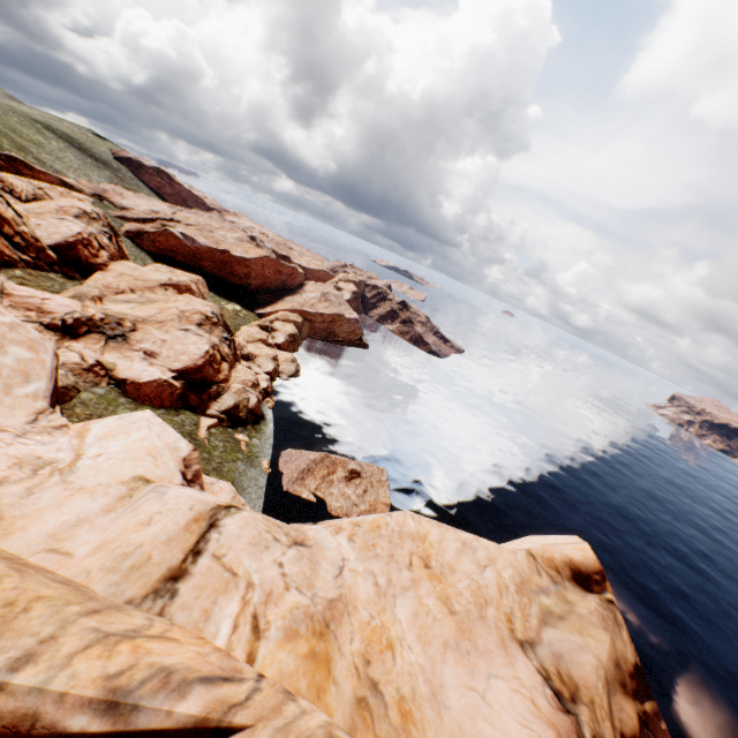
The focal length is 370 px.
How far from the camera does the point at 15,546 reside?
7.45 metres

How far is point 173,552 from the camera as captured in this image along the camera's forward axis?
7.43 meters

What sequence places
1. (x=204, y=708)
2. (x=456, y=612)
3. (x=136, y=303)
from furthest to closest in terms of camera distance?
(x=136, y=303)
(x=456, y=612)
(x=204, y=708)

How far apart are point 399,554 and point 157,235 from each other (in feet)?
248

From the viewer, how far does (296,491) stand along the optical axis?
3916 cm

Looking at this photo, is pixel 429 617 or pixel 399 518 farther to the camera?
pixel 399 518

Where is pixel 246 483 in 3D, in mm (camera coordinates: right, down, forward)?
(-12168, 11369, 36562)

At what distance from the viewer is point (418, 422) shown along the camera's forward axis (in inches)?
2579

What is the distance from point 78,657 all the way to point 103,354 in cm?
4025

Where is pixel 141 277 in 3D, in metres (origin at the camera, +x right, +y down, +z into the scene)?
(-33.02, -13.29, 53.50)

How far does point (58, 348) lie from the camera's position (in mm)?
34344

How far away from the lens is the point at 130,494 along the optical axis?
10070mm

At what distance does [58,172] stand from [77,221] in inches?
1266

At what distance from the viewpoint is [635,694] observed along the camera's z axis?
37.5ft

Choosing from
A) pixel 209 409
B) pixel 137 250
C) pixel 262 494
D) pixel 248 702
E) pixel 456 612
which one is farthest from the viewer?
pixel 137 250

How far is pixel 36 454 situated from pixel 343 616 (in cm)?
960

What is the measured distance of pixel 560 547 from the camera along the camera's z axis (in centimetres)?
1464

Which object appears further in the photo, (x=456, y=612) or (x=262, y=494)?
(x=262, y=494)

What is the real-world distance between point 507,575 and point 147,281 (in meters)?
58.9

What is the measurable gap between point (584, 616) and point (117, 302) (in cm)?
5470

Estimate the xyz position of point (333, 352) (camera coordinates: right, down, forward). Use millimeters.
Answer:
(-7601, -3614, 79750)

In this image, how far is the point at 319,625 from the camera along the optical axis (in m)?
7.48
